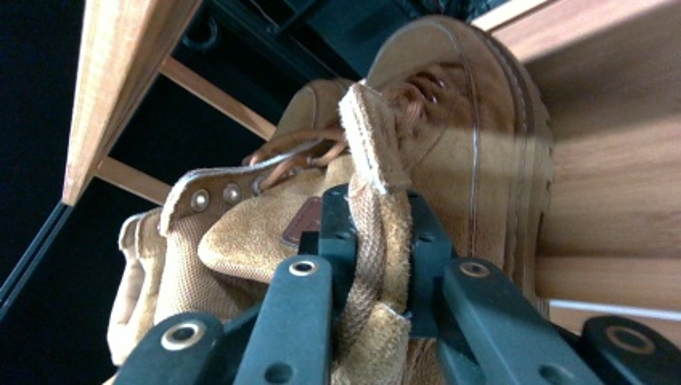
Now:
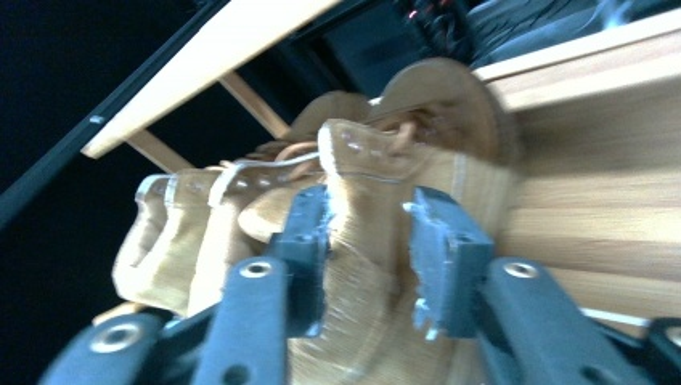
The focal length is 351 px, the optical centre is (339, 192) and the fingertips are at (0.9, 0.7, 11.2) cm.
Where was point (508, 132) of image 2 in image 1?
[524, 91]
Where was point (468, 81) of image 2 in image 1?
[469, 34]
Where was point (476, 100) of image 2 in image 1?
[482, 55]
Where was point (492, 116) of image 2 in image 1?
[505, 71]
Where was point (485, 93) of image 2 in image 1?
[492, 45]
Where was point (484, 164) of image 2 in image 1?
[506, 134]
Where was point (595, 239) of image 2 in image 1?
[666, 212]
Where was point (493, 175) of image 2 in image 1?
[519, 147]
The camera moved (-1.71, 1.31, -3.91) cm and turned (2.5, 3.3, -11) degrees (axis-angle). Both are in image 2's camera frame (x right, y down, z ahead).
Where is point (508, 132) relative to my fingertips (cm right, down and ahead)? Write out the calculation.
Same point in image 1: (524, 91)
Lens distortion: small
Corrected for the turn = (524, 91) rotated by (-2.5, -3.3, 11) degrees = (511, 144)
Parallax in y = 144 - 132 = 12 px
Pixels from centre = 144 - 192 = -48 px
Depth = (focal length * move down - pixels from centre * move ahead) / parallax = (351 * 1.31 - (-48) * (-3.91)) / 12 = (459.81 - 187.68) / 12 = 272.13 / 12 = 22.7 cm
Right of the camera = (x - centre x) * depth / focal length = (508 - 339) * 22.7 / 351 = 10.9 cm
Down from the camera = (y - centre y) * depth / focal length = (132 - 192) * 22.7 / 351 = -3.9 cm
From the fingertips = (right, down, depth) - fingertips = (10.9, -3.9, 22.7) - (0.9, 0.7, 11.2) = (10.0, -4.6, 11.5) cm
Between the fingers? no
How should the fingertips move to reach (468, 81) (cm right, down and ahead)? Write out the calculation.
Same point in image 1: (469, 34)
Lens distortion: small
Corrected for the turn = (469, 34) rotated by (-2.5, -3.3, 11) degrees = (470, 80)
Parallax in x = 470 - 468 = 2 px, too small to triangulate
Depth by eye: about 23.5 cm
Right of the camera = (x - centre x) * depth / focal length = (468 - 339) * 23.5 / 351 = 8.6 cm
Down from the camera = (y - centre y) * depth / focal length = (81 - 192) * 23.5 / 351 = -7.4 cm
From the fingertips = (right, down, depth) - fingertips = (8.6, -7.4, 23.5) - (0.9, 0.7, 11.2) = (7.7, -8.1, 12.3) cm
Between the fingers? no
